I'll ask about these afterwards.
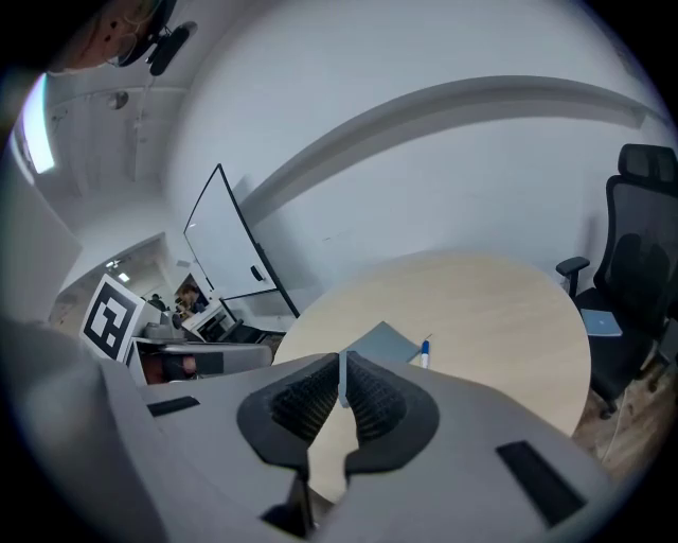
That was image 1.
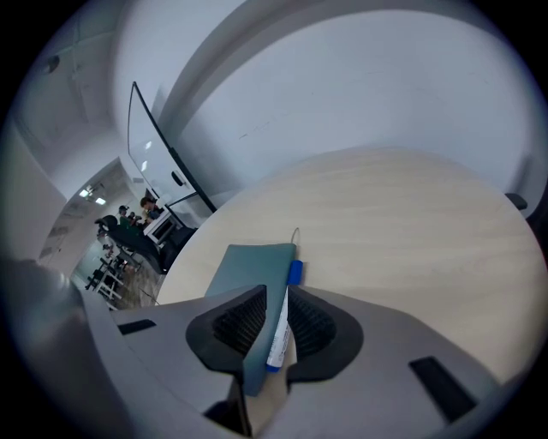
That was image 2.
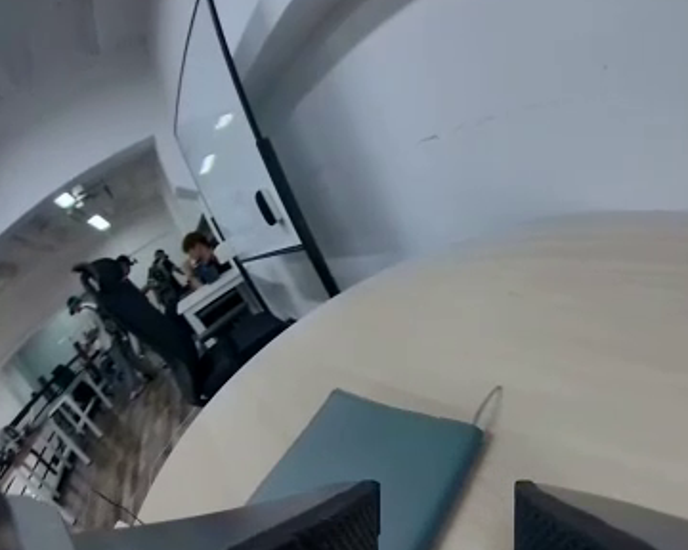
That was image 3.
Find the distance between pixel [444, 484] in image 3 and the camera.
About 14.0 centimeters
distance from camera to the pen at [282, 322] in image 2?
About 14.1 centimeters
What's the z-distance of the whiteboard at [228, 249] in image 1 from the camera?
About 123.3 centimeters
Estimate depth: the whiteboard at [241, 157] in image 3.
About 114.3 centimeters
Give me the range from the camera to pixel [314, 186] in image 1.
About 102.3 centimeters
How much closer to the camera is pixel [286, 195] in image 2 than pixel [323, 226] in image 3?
123.4 centimeters
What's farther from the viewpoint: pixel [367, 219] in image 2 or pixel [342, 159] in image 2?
Pixel [342, 159] in image 2
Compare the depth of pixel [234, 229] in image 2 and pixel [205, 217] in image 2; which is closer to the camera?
Pixel [234, 229] in image 2
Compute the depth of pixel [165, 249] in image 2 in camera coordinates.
About 128.8 centimeters
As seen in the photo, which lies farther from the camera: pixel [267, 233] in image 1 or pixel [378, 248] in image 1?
Pixel [267, 233] in image 1
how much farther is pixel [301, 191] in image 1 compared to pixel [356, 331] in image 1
About 54.0 centimeters
